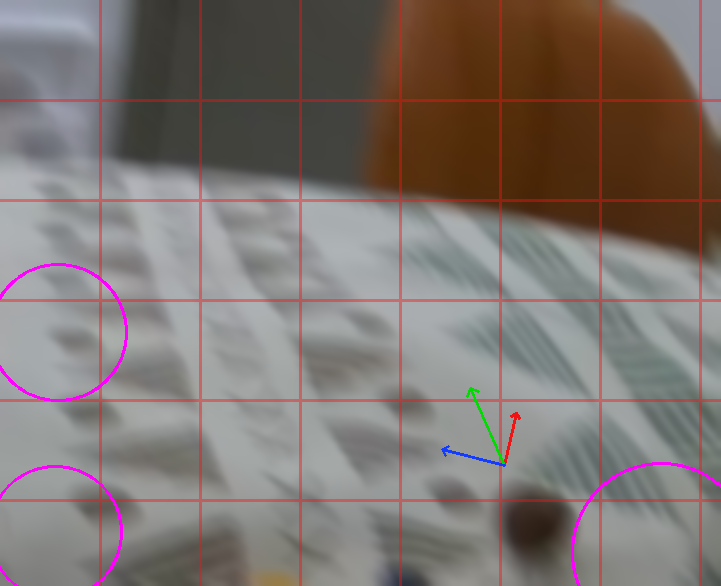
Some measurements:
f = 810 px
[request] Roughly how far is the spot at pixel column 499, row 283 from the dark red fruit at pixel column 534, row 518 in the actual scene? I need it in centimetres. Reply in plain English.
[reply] That's roughly 19.9 cm.
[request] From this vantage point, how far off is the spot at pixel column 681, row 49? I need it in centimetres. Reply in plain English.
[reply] 135.8 cm.
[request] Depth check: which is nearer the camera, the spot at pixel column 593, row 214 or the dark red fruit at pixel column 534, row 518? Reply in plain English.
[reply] The dark red fruit at pixel column 534, row 518 is closer to the camera.
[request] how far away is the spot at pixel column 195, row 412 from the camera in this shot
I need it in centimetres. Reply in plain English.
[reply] Roughly 28.2 cm.
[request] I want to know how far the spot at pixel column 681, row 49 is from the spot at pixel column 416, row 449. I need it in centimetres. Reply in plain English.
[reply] The distance is about 131.4 cm.
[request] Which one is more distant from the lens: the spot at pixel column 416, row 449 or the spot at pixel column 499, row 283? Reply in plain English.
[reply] The spot at pixel column 499, row 283, I'd say.
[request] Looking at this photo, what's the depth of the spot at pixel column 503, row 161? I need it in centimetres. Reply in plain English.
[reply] Somewhere near 81.9 cm.
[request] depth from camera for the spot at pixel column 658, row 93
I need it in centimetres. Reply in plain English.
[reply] Close to 86.8 cm.
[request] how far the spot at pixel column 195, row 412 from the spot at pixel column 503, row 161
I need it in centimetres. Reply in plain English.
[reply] Somewhere around 60.4 cm.
